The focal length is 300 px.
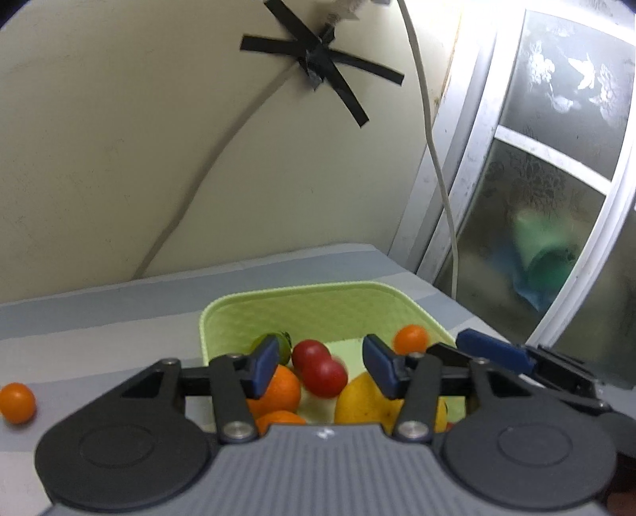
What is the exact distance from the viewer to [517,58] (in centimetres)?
30.5

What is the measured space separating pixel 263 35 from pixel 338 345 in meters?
0.301

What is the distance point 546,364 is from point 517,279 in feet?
1.049

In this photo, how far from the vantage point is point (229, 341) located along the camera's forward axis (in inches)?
7.68

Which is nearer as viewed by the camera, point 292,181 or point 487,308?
point 292,181

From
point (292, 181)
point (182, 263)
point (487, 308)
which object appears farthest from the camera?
point (487, 308)

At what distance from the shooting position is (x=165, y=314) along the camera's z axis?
0.240m

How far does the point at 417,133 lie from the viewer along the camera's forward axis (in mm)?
411

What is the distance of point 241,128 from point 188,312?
186 mm

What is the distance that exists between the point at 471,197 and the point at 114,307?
20.42 inches

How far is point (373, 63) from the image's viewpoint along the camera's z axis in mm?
294

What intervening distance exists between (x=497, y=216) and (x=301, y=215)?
1.017 ft

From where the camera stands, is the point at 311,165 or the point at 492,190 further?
the point at 492,190

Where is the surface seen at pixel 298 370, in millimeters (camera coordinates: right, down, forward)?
(-18, 66, 193)

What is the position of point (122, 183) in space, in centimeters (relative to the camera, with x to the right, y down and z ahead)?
(-18.8, -8.2, 21.8)

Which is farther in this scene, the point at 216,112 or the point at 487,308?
the point at 487,308

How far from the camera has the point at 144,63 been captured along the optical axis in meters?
0.168

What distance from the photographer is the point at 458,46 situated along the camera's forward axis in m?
0.336

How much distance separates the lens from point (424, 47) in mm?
319

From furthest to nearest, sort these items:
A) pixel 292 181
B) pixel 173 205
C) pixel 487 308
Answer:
pixel 487 308
pixel 292 181
pixel 173 205

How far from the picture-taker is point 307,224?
1.270ft

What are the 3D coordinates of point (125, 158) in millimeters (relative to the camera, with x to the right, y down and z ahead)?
(-179, -103, 207)

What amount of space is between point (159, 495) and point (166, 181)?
0.902 feet
